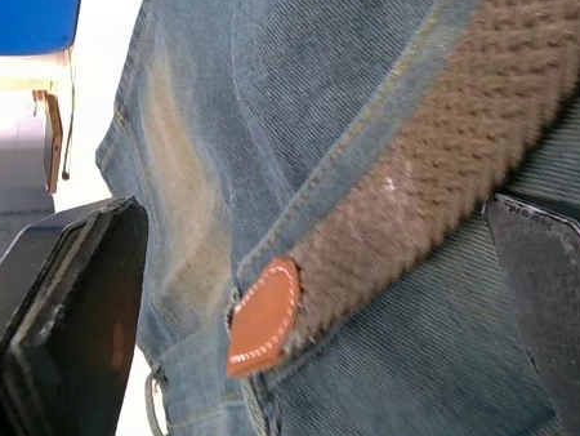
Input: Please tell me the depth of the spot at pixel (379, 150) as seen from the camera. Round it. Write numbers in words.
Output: Twelve centimetres
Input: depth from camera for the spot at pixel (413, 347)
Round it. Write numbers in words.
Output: Twelve centimetres
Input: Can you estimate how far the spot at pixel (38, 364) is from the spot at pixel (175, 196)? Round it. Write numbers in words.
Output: Twenty-seven centimetres
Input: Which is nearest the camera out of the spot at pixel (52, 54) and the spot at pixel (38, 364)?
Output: The spot at pixel (38, 364)
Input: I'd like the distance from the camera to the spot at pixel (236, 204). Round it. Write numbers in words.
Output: Twenty-two centimetres
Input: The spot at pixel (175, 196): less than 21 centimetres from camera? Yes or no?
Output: No
